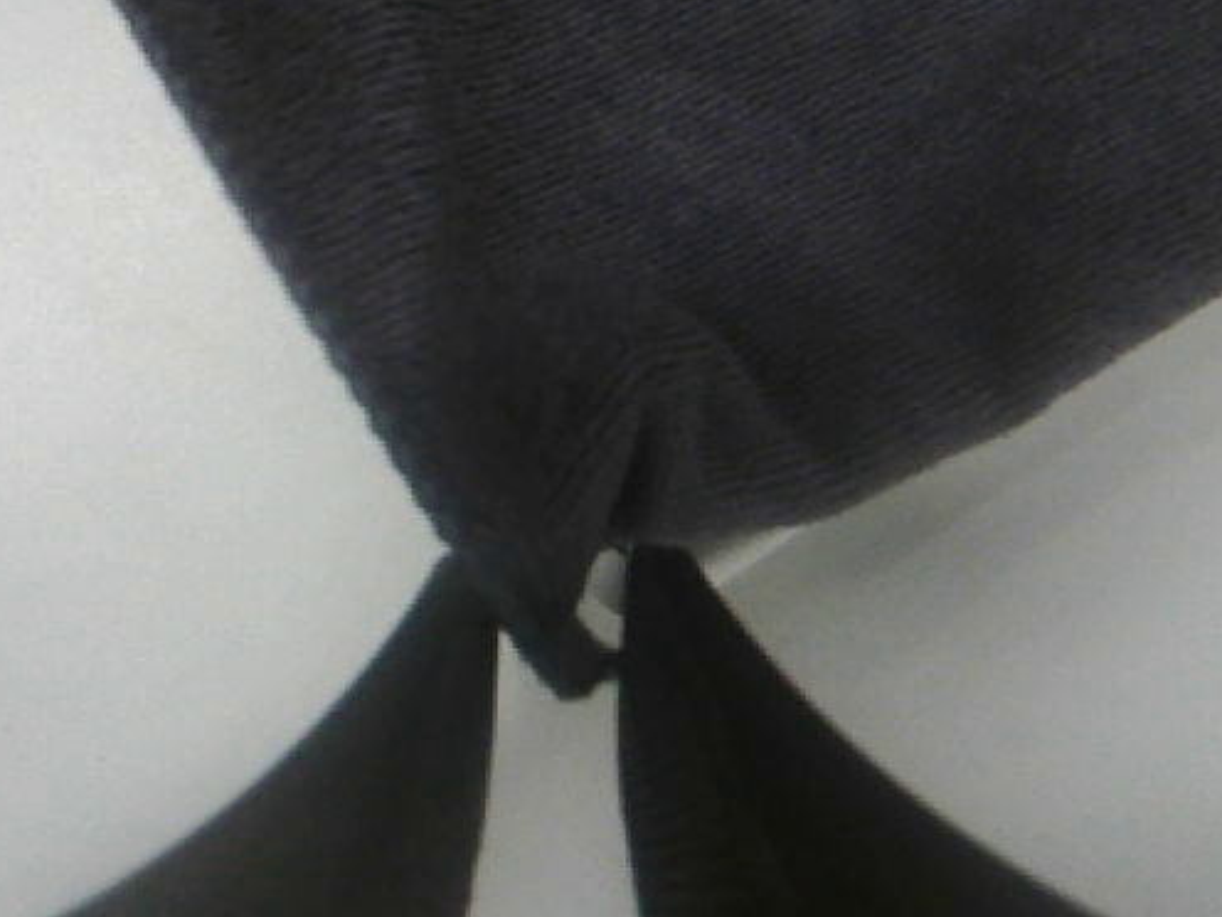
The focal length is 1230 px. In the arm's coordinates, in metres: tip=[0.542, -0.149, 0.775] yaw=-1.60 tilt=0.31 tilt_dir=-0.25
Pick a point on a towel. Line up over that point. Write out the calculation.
Towel: at (760, 141)
Where the gripper would land: (561, 642)
Offset right in the picture ≈ 0.022 m
Offset up in the picture ≈ 0.050 m
Picture right, in the arm's axes = (cos(yaw), sin(yaw)) = (cos(-1.60), sin(-1.60)) = (-0.029, -1.000)
Picture up, in the arm's axes = (-sin(yaw), cos(yaw)) = (1.000, -0.029)
Move = offset right × picture right + offset up × picture up = 0.022 × (-0.029, -1.000) + 0.050 × (1.000, -0.029) = (0.049, -0.023) m
Goal = tip + move = (0.542, -0.149) + (0.049, -0.023) = (0.591, -0.172) m
Length of the move = √(0.049² + (-0.023)²) = 0.054 m
Lined up before moving (within 0.02 m)? 0.054 ≥ 0.02, so no
